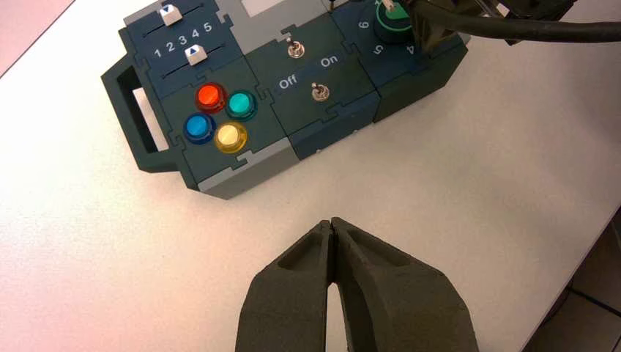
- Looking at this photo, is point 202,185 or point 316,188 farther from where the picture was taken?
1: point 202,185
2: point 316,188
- 2
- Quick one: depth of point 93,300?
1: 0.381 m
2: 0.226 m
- 1
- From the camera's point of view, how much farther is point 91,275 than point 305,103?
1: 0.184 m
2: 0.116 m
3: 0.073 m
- 3
